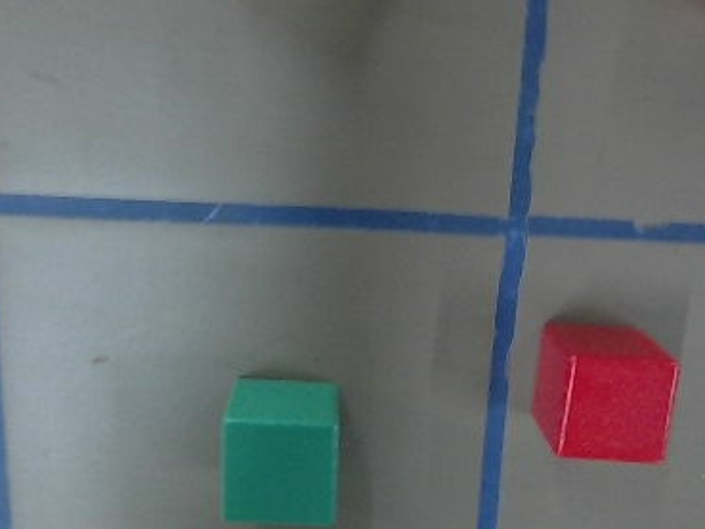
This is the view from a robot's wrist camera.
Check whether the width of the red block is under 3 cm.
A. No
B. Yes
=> A.
